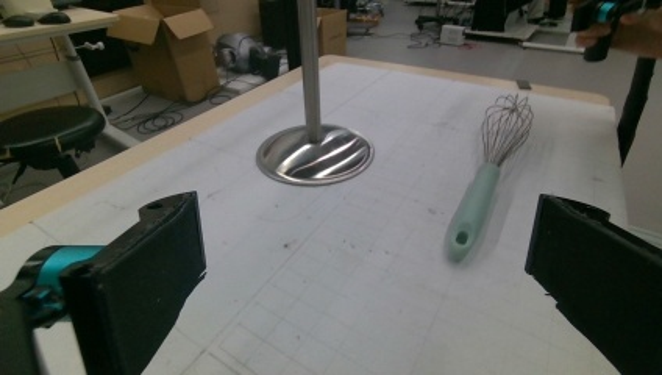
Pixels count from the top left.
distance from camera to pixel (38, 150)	934 millimetres
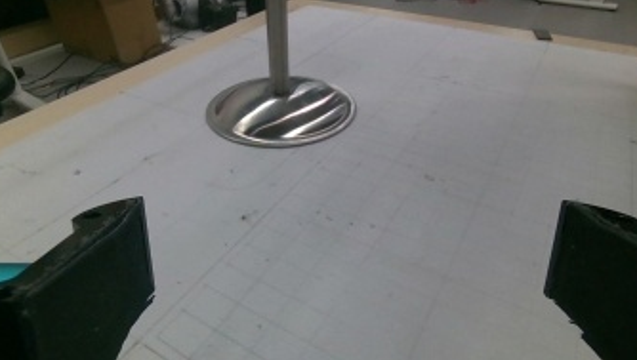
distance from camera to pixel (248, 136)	368 millimetres
